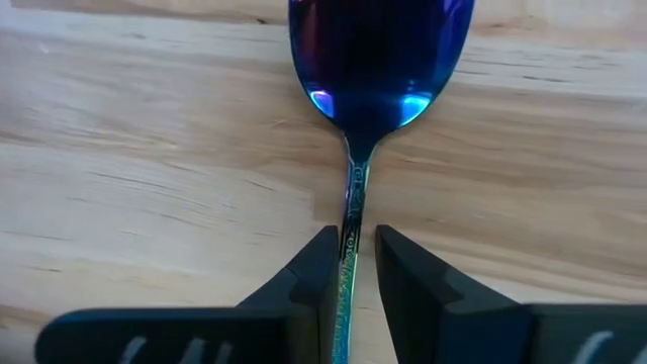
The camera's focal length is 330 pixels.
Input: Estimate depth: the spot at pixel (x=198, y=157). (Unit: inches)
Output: roughly 4.4 in
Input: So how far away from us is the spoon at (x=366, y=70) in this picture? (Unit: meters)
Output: roughly 0.091 m
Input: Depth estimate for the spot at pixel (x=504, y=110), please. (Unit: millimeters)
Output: roughly 96 mm
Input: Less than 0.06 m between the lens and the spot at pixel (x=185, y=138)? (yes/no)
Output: no
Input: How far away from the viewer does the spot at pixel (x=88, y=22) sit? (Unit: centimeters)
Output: roughly 10.1 cm
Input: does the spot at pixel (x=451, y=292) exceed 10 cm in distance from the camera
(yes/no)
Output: no
